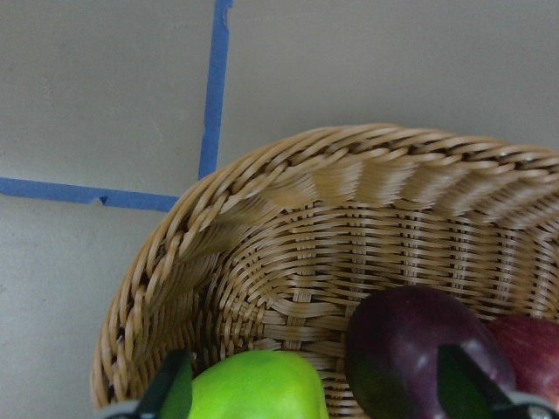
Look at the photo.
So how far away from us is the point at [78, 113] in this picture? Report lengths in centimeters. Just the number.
23.2

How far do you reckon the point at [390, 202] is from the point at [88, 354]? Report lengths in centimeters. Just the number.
20.2

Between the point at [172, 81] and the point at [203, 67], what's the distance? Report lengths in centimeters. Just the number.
2.0

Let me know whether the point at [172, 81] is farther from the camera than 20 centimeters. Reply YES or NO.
YES.

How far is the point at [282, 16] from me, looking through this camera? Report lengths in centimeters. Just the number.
24.1

